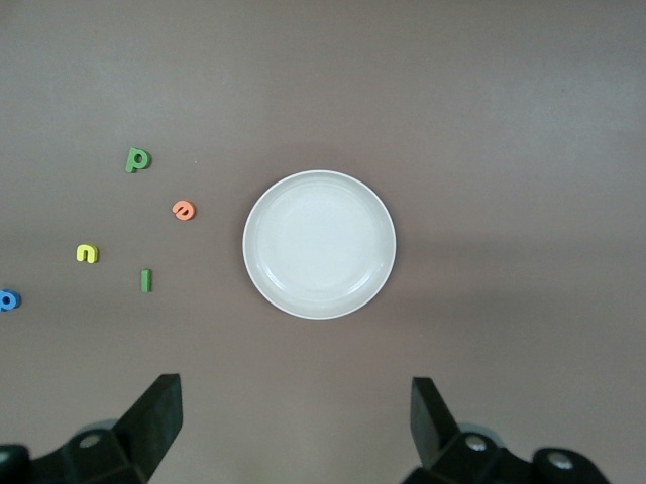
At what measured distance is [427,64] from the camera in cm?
48.7

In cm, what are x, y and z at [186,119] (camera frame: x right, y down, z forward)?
(-17.7, -15.8, 49.3)

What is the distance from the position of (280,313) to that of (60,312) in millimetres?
309

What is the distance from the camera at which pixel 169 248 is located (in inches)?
20.79

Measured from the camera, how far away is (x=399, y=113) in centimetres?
49.9

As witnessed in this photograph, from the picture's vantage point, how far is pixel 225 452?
1.967ft

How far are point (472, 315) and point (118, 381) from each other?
526 mm

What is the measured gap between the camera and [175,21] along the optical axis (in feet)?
1.54

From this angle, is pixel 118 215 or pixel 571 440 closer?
pixel 118 215

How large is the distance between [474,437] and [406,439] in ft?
1.84

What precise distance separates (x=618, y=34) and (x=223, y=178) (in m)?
0.53

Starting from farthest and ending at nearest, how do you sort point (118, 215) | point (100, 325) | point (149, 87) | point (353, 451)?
point (353, 451)
point (100, 325)
point (118, 215)
point (149, 87)

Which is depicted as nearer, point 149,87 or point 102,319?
point 149,87

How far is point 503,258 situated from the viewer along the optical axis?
543mm

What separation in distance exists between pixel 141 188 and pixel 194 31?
0.676ft

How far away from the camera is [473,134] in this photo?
19.95 inches

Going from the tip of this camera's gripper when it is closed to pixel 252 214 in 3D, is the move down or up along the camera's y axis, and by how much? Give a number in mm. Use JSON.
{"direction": "up", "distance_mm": 97}

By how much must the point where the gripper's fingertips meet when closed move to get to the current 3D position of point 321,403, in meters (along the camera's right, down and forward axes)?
(0.005, 0.181, 0.420)

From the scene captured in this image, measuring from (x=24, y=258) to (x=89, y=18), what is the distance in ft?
1.06

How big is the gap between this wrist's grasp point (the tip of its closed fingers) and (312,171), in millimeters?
356

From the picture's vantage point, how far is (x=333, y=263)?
0.54 meters

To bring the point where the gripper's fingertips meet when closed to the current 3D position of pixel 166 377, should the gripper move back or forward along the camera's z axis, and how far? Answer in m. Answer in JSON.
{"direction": "back", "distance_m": 0.019}

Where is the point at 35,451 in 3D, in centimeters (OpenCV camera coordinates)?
(-44.2, 31.7, 59.1)

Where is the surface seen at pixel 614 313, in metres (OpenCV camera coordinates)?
(0.421, 0.101, 0.564)

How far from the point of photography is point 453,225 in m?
0.53

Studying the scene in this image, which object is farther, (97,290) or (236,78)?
(97,290)

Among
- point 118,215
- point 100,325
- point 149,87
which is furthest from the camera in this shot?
point 100,325
